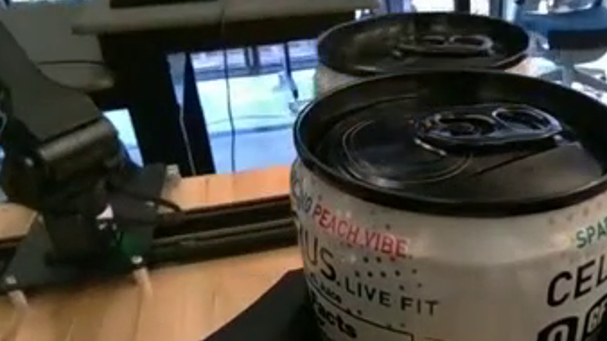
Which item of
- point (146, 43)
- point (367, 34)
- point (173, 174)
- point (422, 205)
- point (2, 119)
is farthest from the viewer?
point (146, 43)

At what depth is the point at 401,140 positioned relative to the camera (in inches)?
3.65

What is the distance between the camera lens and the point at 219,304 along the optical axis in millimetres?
540

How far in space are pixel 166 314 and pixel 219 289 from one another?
0.167ft

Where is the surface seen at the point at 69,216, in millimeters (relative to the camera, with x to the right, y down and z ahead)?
(-207, 42, 574)

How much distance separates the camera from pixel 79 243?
1.921ft

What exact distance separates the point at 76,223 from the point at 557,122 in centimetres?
54.7

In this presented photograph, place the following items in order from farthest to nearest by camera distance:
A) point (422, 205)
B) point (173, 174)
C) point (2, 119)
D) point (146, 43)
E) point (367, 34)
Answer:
point (146, 43) → point (173, 174) → point (2, 119) → point (367, 34) → point (422, 205)

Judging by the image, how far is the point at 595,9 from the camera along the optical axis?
8.515ft

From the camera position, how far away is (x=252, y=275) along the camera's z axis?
571mm

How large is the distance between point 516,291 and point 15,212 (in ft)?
2.472

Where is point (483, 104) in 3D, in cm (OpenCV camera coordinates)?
(3.3, -1.2, 10.3)

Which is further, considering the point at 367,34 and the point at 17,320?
the point at 17,320

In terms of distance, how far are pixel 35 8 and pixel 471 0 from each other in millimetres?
1710

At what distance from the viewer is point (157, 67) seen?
954 mm

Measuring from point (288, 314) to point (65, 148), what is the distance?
491 mm

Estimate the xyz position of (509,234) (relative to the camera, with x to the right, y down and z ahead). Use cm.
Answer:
(2.7, 0.8, 7.4)

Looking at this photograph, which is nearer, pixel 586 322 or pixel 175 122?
pixel 586 322

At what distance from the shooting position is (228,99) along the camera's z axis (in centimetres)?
322.0

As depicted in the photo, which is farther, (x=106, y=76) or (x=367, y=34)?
(x=106, y=76)

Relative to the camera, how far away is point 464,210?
7.4 cm

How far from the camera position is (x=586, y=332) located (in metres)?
0.083

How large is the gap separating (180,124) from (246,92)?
2.437 m
